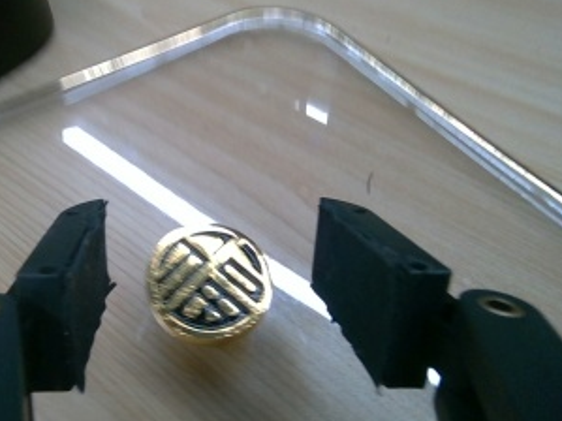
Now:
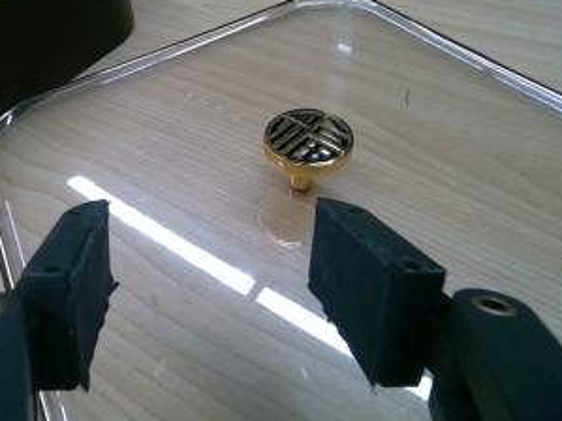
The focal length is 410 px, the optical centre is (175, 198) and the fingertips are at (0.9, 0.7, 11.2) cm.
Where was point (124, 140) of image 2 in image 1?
[1, 213]
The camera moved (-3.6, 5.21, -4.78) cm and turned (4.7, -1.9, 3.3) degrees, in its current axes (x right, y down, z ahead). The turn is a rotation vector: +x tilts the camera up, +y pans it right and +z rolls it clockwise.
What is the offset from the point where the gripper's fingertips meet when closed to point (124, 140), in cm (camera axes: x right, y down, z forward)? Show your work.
Same point in image 1: (1, 213)
Lens distortion: small
With the camera's turn undone = (1, 213) rotated by (-4.7, 1.9, -3.3) degrees = (18, 256)
Shift in y = 256 - 140 = 116 px
Pixels from centre = 256 - 198 = 58 px
Depth = (focal length * move down - pixels from centre * move ahead) / shift = (410 * 5.21 - 58 * (-4.78)) / 116 = (2136.1 - (-277.24)) / 116 = 2413.34 / 116 = 20.8 cm
Right of the camera = (x - centre x) * depth / focal length = (124 - 175) * 20.8 / 410 = -2.6 cm
Down from the camera = (y - centre y) * depth / focal length = (140 - 198) * 20.8 / 410 = -2.9 cm
Offset = (right, down, depth) - fingertips = (-2.6, -2.9, 20.8) - (0.9, 0.7, 11.2) = (-3.5, -3.6, 9.6) cm
Between the fingers? no
